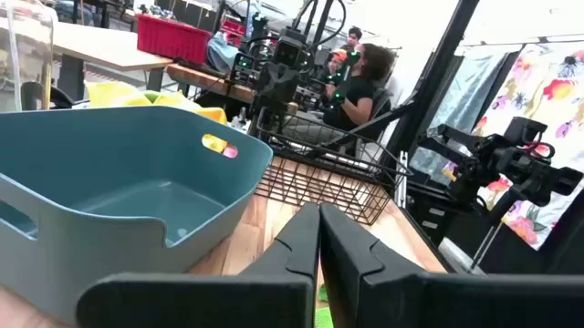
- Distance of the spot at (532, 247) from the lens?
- 2.03 m
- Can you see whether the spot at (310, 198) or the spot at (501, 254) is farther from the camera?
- The spot at (501, 254)
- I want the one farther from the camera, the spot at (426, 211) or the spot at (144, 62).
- The spot at (144, 62)
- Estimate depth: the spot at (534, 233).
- 2.02 m
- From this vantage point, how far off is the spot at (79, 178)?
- 0.34 m
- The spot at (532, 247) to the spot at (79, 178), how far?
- 2.60 m
